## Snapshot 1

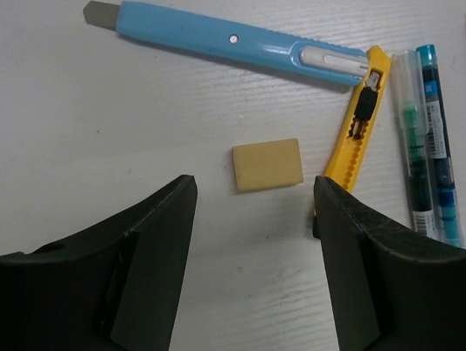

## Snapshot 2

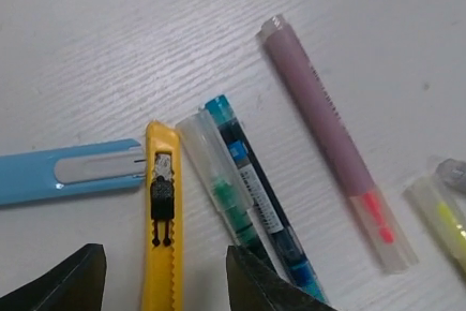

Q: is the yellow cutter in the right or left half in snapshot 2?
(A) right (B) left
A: (B) left
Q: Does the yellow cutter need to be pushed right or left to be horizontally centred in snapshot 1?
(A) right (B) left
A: (B) left
